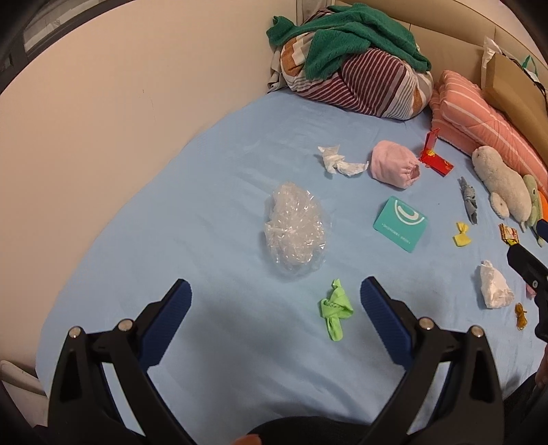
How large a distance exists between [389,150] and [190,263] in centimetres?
46.0

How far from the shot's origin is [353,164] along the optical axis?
1.395 ft

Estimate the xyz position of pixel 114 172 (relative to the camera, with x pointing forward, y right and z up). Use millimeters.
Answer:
(405, -404, 127)

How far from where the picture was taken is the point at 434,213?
1.160ft

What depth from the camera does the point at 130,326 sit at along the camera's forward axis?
6.3 cm

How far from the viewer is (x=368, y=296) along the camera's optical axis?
10.0 cm

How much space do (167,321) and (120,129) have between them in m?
0.506

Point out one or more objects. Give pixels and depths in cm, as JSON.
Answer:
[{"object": "blue bed", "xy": [212, 192], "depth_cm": 43.4}]

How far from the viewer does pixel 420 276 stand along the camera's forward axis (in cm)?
29.0

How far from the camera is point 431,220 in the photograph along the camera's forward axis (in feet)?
1.134

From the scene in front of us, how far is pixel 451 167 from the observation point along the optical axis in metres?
0.412

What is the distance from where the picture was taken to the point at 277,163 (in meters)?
0.462

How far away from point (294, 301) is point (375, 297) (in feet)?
0.724

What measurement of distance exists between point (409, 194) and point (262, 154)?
35.1cm

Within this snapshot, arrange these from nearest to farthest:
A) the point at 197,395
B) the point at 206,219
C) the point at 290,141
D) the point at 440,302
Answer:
1. the point at 197,395
2. the point at 440,302
3. the point at 206,219
4. the point at 290,141

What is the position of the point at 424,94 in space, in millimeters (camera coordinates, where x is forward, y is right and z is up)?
(473, 500, 430)

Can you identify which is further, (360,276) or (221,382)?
(360,276)

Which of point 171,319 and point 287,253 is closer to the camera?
point 171,319
